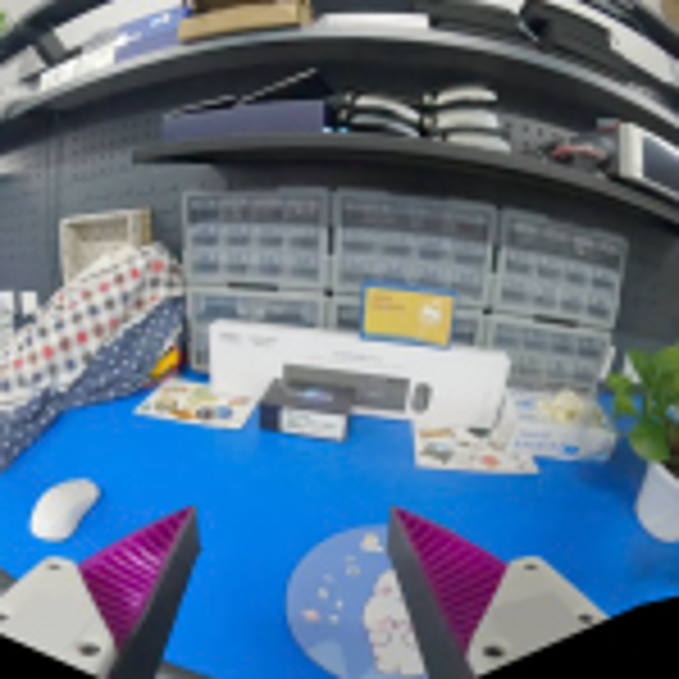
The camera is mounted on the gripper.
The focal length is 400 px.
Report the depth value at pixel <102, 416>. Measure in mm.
606 millimetres.
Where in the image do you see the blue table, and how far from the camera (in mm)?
<257, 489>, 490 millimetres
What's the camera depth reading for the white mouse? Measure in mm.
358 millimetres.
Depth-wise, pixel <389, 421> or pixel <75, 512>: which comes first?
Pixel <75, 512>.
